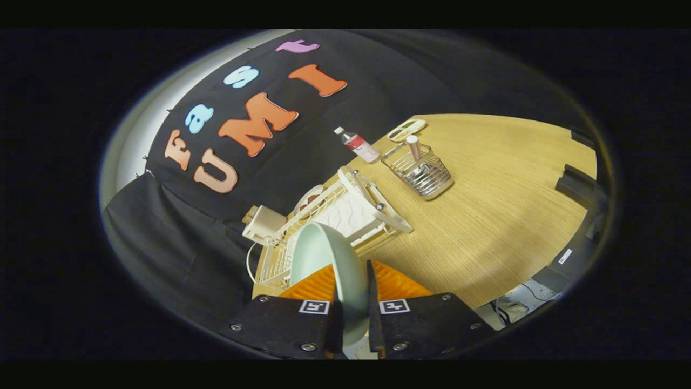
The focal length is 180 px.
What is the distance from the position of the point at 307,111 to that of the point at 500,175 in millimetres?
754

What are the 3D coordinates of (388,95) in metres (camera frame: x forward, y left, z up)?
(0.663, -0.180, 0.559)

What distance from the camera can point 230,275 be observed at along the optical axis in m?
0.777

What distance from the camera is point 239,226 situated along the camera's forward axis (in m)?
0.926

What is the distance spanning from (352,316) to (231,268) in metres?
1.086

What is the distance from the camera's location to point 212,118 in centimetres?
58.8

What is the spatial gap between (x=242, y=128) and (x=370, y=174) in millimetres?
654

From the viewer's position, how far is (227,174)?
75.6 centimetres

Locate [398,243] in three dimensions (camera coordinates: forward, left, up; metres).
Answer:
(0.276, -0.079, -0.080)

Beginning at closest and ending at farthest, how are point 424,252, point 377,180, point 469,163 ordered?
point 424,252, point 469,163, point 377,180

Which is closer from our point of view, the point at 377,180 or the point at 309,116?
the point at 377,180

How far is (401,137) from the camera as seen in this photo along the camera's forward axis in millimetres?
540

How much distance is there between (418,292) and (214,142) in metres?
1.016

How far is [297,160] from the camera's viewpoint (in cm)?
78.5

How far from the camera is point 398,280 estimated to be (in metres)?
0.102

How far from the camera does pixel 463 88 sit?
23.31 inches

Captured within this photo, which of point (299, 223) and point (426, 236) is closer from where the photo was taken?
point (426, 236)
